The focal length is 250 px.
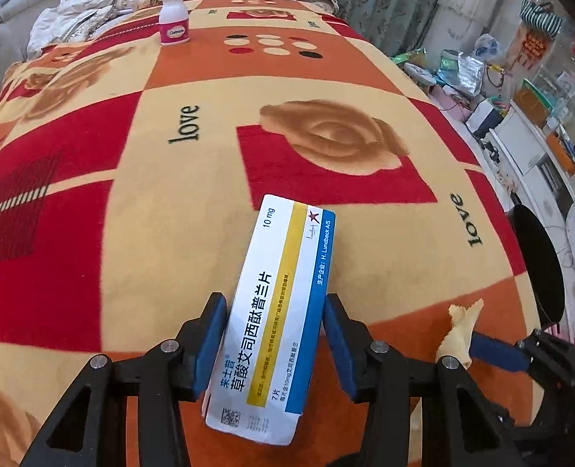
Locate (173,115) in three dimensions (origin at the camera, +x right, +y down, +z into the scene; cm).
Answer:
(-10.4, -11.1, 19.4)

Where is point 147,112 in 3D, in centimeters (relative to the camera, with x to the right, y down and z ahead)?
(-13.3, -12.0, 19.3)

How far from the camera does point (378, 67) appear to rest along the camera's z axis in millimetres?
331

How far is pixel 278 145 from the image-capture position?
19.0 cm

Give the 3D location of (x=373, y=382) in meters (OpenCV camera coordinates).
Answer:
(0.029, 0.048, 0.067)

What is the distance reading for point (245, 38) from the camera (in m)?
0.311

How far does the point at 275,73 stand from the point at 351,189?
182mm

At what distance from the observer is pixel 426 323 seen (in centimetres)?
13.9

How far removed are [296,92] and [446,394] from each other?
273 millimetres

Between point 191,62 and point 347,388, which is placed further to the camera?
point 191,62

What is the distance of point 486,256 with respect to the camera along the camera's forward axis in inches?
6.98

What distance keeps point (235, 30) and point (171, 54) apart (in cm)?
15.1

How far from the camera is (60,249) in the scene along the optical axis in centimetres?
11.9

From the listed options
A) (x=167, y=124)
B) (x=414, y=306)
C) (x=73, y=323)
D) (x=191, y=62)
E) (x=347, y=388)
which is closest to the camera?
(x=347, y=388)

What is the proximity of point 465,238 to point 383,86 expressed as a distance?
9.30 inches

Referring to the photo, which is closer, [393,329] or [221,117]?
[393,329]

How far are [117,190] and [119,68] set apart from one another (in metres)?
0.255

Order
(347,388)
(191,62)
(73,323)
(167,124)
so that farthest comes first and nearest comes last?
(191,62) > (167,124) > (73,323) > (347,388)

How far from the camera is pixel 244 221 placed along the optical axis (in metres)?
0.153

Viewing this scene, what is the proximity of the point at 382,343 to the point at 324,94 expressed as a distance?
25.1 centimetres

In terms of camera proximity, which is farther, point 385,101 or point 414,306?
point 385,101

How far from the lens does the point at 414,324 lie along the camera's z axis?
5.42 inches

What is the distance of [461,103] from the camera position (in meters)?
1.353
